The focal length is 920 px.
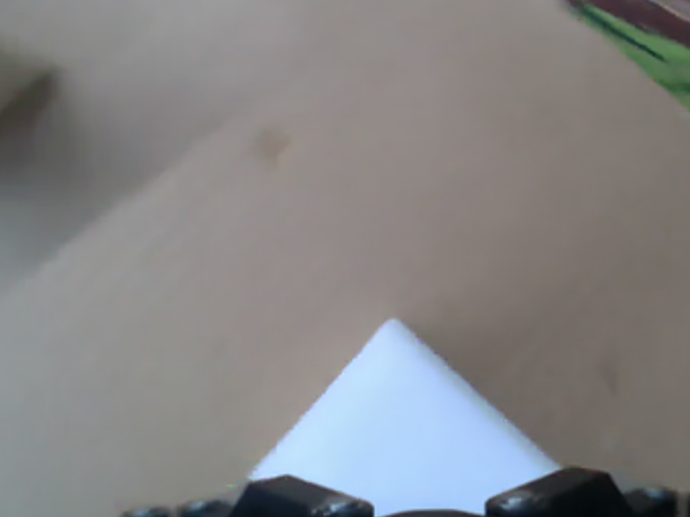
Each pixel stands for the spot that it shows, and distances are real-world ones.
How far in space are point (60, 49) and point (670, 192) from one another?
0.694 ft

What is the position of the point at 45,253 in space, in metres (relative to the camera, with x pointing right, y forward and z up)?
(-0.099, 0.320, 0.002)

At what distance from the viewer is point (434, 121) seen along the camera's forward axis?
12.17 inches

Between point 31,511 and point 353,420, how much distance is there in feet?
0.390

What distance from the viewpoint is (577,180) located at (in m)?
0.305

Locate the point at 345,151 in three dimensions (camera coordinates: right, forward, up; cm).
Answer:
(0.0, 31.1, 3.6)

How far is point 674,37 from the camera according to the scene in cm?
30.5

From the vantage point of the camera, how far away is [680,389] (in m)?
0.302

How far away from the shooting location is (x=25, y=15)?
32.1 centimetres

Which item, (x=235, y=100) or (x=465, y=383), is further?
(x=235, y=100)

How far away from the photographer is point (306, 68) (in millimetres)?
313

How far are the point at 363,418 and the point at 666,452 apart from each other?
0.349ft

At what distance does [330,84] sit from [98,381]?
0.412ft

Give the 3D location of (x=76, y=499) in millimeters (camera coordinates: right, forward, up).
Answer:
(-88, 320, -79)

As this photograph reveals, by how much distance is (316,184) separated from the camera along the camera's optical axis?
0.312 metres

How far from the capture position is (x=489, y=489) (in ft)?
0.891

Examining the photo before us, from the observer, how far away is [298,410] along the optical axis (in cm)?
31.3

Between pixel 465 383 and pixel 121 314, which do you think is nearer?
pixel 465 383

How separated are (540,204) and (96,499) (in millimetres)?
177

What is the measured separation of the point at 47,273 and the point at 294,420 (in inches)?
3.75
